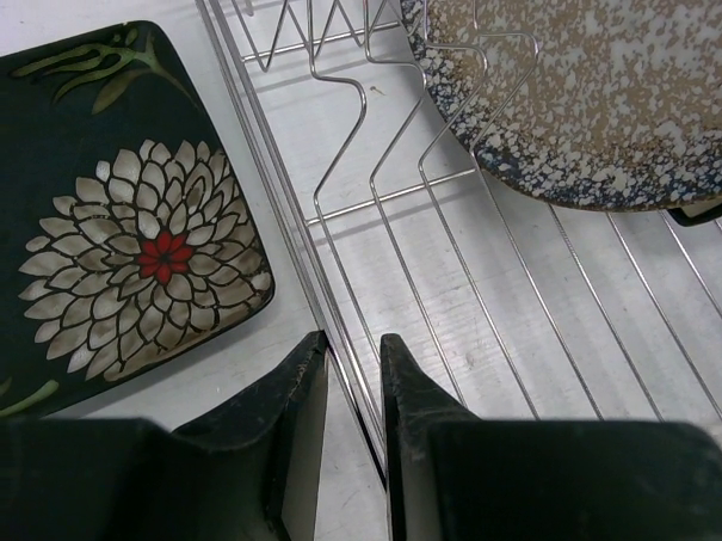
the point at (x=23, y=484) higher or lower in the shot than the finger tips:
lower
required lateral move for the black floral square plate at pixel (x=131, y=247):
left
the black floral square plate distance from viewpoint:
24.5 cm
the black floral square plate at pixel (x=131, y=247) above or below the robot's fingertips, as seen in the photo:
above
